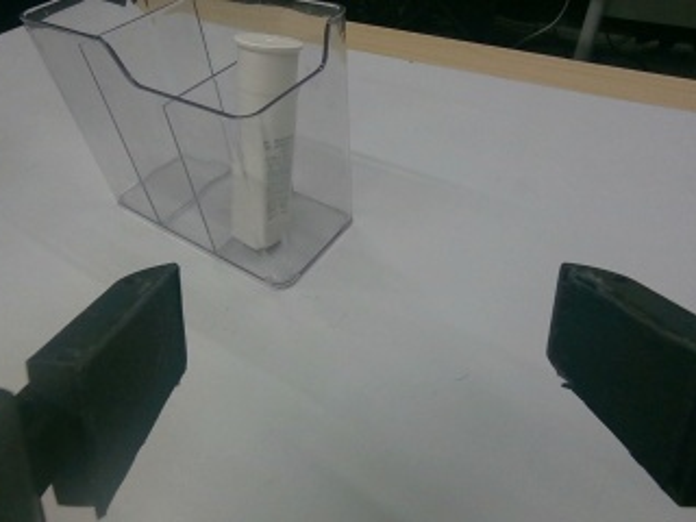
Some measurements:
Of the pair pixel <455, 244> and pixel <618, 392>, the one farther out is pixel <455, 244>.
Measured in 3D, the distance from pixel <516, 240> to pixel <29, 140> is 323 mm.
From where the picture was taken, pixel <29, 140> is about 316 mm away.
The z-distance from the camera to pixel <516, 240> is 227 mm.
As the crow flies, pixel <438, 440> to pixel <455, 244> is 96 mm.
